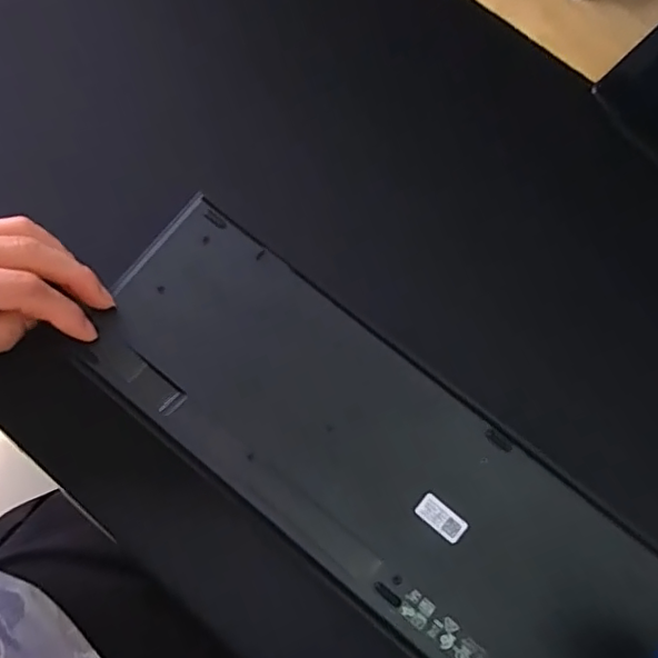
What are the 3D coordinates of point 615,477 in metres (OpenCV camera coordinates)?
(0.204, 0.108, 0.460)

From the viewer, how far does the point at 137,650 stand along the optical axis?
410mm

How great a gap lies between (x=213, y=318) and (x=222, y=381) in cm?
3.7

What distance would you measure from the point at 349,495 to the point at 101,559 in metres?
0.213

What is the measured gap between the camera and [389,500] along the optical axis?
324 mm

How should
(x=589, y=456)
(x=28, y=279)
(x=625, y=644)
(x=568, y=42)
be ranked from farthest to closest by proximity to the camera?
(x=589, y=456), (x=568, y=42), (x=625, y=644), (x=28, y=279)

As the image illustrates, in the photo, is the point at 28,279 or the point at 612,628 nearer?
the point at 28,279

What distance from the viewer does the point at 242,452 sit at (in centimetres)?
32.1

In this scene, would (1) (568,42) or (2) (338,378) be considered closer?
(2) (338,378)

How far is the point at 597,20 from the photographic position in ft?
1.403

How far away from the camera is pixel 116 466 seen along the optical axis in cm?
35.2

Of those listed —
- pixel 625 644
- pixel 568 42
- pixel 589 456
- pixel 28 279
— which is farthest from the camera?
pixel 589 456

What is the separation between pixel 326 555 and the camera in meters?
0.310

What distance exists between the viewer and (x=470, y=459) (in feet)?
1.085

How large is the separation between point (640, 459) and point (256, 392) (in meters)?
0.293

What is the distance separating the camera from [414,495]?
326mm

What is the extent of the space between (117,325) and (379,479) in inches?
6.53

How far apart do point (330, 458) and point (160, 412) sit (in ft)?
0.308

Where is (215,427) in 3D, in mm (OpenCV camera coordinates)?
(-62, 54, 326)

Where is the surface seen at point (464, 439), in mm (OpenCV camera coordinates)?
(71, 60, 334)

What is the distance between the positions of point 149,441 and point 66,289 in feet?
0.326

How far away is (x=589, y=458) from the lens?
18.55 inches

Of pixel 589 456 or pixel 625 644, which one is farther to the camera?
pixel 589 456
